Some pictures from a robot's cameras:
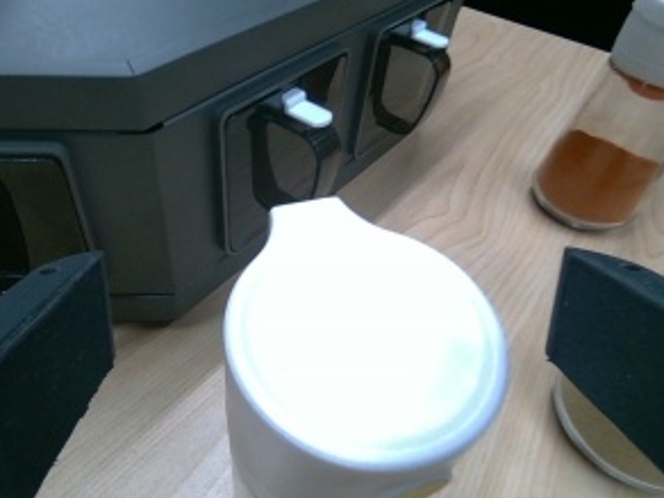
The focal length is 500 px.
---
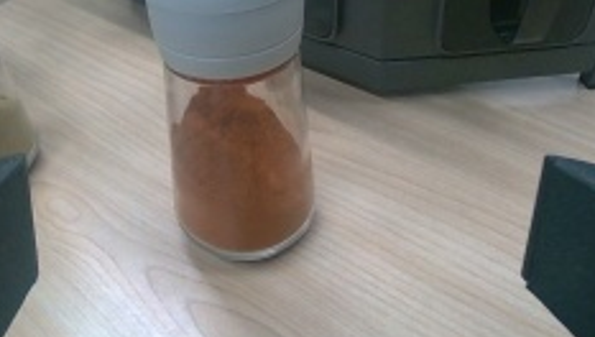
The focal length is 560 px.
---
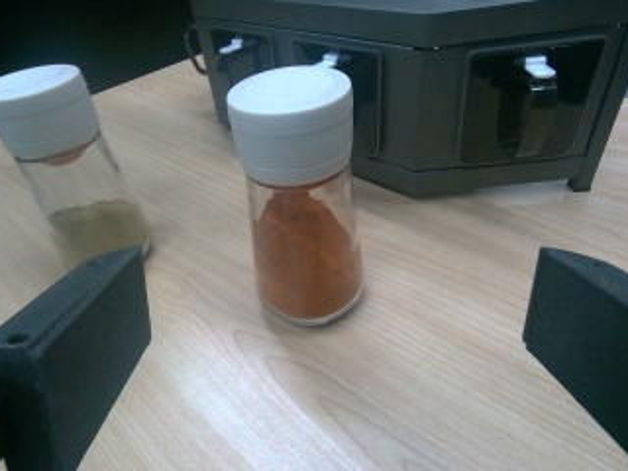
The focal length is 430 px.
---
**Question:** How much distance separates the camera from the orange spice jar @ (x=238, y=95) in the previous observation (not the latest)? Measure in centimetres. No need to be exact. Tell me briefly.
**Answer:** It's roughly 21 cm from the lens.

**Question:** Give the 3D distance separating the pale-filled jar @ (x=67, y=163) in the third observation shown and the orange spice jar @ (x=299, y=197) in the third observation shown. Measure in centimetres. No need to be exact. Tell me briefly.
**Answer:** Best guess: 15 cm.

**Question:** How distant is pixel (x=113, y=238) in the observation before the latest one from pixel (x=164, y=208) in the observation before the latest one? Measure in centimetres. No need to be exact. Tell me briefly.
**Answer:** approx 3 cm

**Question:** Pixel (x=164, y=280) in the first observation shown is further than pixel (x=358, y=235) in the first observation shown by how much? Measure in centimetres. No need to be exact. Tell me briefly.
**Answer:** Around 9 cm, I think.

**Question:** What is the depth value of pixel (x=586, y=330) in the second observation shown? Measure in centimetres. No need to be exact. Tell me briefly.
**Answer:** It's about 9 cm away.

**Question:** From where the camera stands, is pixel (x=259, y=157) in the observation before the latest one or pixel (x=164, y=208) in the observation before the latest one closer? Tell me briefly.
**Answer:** Pixel (x=259, y=157) in the observation before the latest one.

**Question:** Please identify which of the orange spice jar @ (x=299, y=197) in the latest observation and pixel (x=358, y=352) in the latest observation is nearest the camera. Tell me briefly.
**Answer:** The orange spice jar @ (x=299, y=197) in the latest observation, by the look of it.

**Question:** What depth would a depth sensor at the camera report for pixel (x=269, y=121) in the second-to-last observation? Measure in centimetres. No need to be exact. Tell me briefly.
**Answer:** 22 cm or so.

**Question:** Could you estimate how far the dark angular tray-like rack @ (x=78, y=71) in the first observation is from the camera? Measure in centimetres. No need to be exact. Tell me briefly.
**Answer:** It's 16 cm away.

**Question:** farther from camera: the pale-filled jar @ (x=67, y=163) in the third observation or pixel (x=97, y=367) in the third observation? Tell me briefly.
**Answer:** The more distant is the pale-filled jar @ (x=67, y=163) in the third observation.

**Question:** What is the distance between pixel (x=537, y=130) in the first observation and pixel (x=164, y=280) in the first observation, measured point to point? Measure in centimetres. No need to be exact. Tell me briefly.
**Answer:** It comes to 36 cm.

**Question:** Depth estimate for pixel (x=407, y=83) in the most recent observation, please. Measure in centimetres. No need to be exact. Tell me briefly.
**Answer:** It's 30 cm away.

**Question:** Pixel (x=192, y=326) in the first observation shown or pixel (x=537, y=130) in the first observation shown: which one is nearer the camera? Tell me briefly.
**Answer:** Pixel (x=192, y=326) in the first observation shown, by the look of it.

